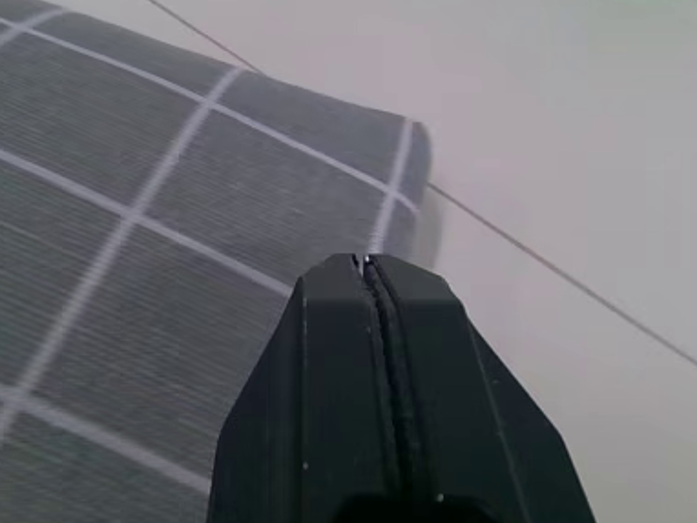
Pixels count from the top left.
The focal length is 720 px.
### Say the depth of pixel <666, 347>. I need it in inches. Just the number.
7.5

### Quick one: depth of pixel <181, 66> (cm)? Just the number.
16.5

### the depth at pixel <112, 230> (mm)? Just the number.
126

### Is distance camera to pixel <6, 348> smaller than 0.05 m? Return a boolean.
false

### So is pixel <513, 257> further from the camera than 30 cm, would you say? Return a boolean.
false

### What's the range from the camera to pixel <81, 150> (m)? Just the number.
0.134

